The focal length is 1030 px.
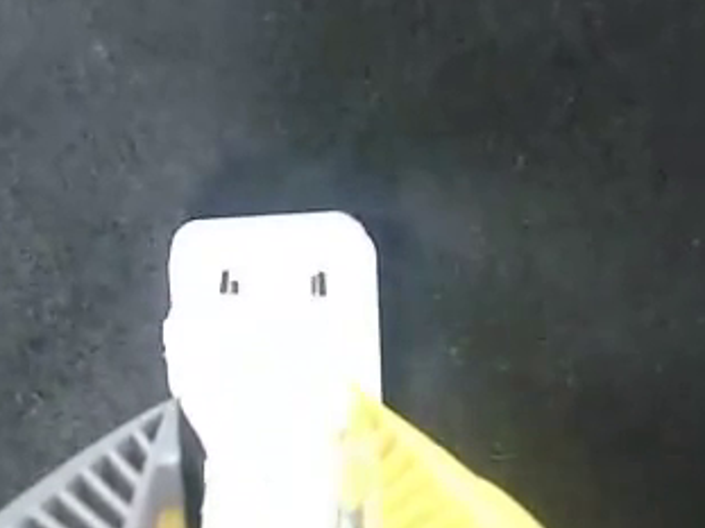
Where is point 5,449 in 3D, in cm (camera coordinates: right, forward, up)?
(-5.7, 16.7, -3.1)

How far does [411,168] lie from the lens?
0.159m

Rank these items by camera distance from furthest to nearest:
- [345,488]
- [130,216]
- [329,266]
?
1. [130,216]
2. [329,266]
3. [345,488]

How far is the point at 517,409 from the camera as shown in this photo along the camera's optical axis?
169 mm

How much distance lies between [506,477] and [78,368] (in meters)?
0.072

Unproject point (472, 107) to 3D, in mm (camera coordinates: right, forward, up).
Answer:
(18, 157, 24)

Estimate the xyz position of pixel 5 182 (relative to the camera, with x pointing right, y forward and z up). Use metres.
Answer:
(-0.053, 0.155, 0.013)

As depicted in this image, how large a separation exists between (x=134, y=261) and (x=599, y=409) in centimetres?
7.8

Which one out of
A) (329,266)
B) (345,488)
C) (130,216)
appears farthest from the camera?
(130,216)

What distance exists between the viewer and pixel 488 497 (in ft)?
0.349

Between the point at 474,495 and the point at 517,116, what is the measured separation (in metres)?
0.070

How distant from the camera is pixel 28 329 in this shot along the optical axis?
0.161 m

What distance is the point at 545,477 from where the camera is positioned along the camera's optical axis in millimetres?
173

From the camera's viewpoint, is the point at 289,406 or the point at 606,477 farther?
the point at 606,477

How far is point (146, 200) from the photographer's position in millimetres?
157

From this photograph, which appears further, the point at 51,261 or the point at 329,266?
the point at 51,261

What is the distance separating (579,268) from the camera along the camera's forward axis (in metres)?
0.164

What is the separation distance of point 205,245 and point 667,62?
7.5 centimetres

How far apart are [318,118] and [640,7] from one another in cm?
4.9

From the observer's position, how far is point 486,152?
6.25 inches

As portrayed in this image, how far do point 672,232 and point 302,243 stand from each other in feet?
0.202

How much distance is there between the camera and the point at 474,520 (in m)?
0.102

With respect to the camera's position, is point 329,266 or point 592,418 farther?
point 592,418
